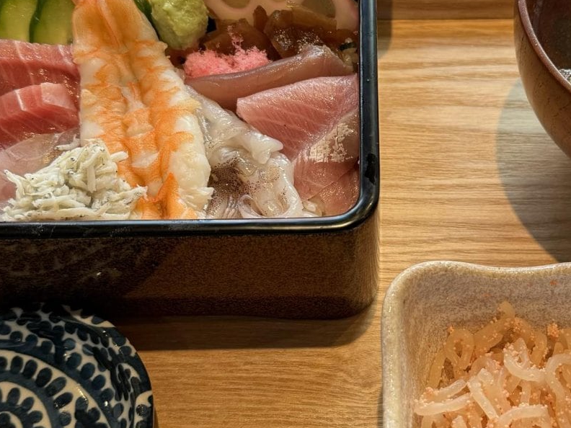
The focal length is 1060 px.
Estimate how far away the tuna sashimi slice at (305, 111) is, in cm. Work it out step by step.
Edges: (237, 114), (358, 82)
Physical size ≈ 4.1 cm
Size in the image = √((358 - 237)² + (114 - 82)²) = 125 px
Depth = focal length × physical size / size in the image = 1060 × 4.1 / 125 = 34.8 cm
